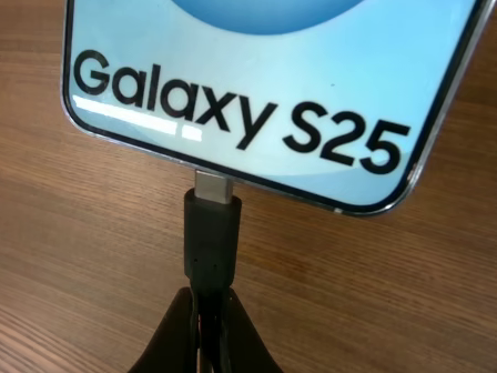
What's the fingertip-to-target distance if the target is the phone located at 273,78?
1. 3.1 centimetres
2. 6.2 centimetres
2
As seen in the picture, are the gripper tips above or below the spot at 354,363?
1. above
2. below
1
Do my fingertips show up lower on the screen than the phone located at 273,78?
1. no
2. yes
2
